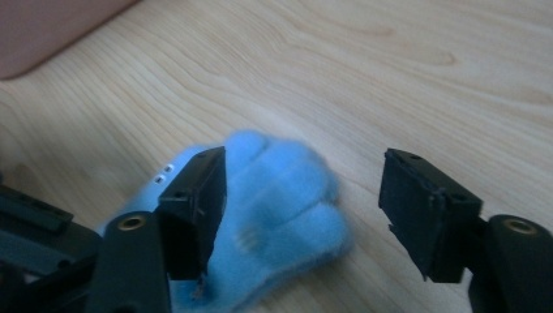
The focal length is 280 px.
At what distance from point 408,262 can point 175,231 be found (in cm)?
9.6

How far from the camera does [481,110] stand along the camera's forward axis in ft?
0.476

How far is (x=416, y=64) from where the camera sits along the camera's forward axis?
16.6 cm

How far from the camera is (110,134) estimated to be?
0.178 metres

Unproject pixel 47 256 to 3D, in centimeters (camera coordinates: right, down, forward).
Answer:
(-5.7, 2.5, 7.0)

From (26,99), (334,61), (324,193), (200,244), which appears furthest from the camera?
(26,99)

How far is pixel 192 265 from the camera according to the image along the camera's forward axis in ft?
0.238

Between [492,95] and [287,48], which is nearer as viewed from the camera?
[492,95]

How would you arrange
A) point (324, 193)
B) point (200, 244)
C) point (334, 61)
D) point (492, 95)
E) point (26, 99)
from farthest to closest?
point (26, 99) → point (334, 61) → point (492, 95) → point (324, 193) → point (200, 244)

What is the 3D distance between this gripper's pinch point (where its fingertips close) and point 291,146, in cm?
2.6

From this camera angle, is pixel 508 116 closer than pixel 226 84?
Yes

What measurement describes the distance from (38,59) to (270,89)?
0.629 ft

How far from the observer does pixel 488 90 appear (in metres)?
0.150

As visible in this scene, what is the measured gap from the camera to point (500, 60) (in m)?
0.158

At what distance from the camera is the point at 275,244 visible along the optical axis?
11.1cm

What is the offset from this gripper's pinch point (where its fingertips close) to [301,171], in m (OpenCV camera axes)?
(0.003, 0.000, 0.013)

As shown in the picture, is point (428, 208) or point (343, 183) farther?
point (343, 183)

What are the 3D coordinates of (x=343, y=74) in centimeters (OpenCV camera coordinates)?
(4.1, -4.9, 17.1)

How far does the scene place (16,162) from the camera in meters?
0.179

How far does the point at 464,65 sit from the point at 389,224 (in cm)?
10.7

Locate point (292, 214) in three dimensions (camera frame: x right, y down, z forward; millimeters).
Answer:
(7, 24, 117)

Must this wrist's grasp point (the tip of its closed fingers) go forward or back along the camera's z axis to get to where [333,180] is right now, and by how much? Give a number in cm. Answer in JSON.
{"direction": "forward", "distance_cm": 2.7}

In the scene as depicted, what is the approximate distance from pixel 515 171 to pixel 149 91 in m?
0.211

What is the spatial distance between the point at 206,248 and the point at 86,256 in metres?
0.030

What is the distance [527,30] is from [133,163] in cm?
24.3

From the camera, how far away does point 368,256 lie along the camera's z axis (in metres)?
0.121

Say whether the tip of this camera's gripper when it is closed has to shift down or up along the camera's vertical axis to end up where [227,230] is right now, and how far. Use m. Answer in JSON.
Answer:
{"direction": "down", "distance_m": 0.020}
